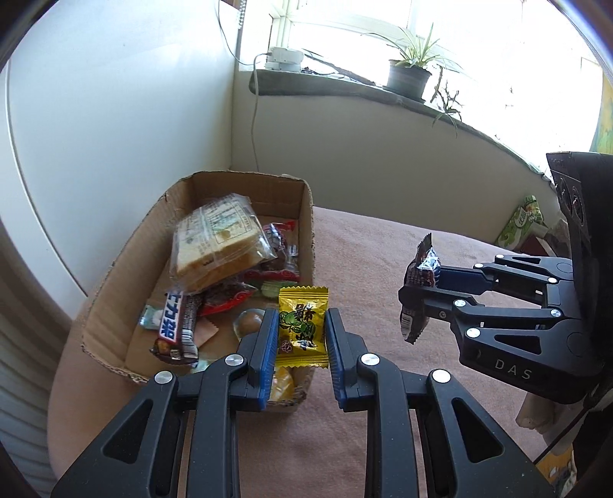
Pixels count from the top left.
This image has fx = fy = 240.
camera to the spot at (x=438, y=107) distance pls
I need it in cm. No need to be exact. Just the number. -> 55
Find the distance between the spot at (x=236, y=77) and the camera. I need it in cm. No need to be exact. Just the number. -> 52
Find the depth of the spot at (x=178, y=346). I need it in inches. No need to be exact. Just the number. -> 6
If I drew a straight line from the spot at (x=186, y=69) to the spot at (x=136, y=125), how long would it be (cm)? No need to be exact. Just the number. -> 17
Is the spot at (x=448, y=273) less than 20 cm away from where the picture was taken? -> yes
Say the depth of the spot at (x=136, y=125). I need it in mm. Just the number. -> 233
